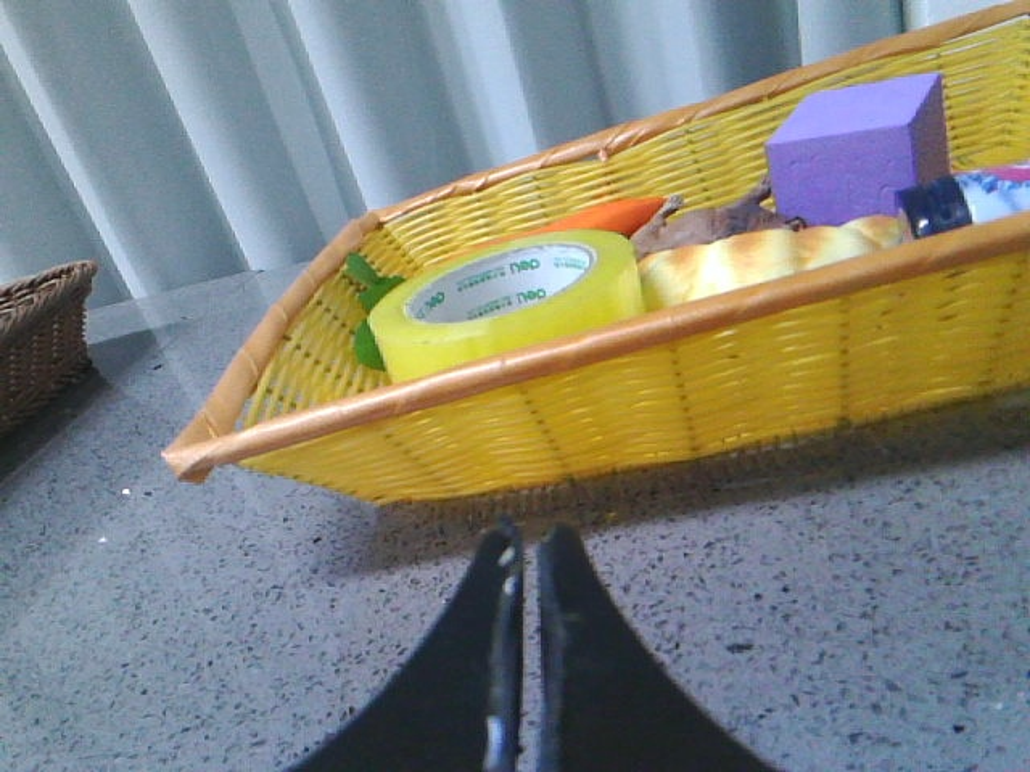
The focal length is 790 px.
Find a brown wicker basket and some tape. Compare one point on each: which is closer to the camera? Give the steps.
Brown wicker basket: pixel (44, 357), depth ~ 51.5 cm
Tape: pixel (535, 282), depth ~ 35.5 cm
Compare the depths: 35.5 < 51.5
Closer to the camera: tape
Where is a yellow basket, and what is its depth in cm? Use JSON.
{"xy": [918, 325], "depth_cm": 21.3}
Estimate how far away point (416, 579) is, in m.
0.26
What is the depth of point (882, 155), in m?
0.33
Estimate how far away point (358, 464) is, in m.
0.26
